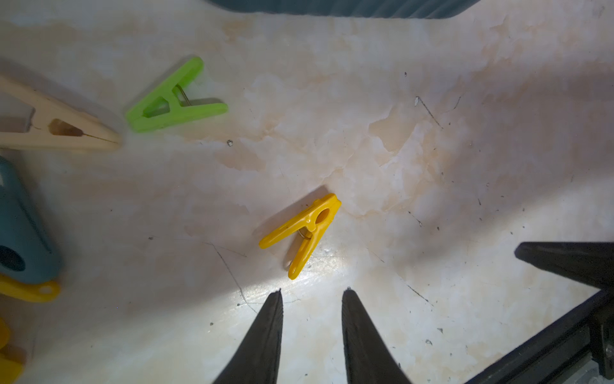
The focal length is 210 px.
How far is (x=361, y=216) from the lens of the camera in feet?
0.51

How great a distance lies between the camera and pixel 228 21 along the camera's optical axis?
0.13 metres

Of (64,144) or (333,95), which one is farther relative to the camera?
(333,95)

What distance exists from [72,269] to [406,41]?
0.811ft

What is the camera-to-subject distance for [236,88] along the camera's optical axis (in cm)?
12.9

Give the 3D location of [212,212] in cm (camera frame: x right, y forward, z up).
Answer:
(-5.6, 12.7, -1.5)

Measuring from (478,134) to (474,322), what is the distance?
0.16 meters

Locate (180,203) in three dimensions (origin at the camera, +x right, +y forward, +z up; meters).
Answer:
(-0.072, 0.122, -0.009)

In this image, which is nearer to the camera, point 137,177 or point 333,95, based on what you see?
point 137,177

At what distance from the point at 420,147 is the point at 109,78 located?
202 mm

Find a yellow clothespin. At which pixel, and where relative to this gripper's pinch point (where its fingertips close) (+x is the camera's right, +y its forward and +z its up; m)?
(304, 233), offset (-0.002, 0.042, 0.022)

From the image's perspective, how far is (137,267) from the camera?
0.12 metres

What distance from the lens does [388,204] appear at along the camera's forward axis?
0.535ft

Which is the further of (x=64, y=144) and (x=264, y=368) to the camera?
(x=64, y=144)

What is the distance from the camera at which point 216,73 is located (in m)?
0.13

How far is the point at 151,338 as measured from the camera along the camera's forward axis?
0.12 meters

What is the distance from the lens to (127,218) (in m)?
0.11

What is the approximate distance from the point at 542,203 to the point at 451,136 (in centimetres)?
13.6
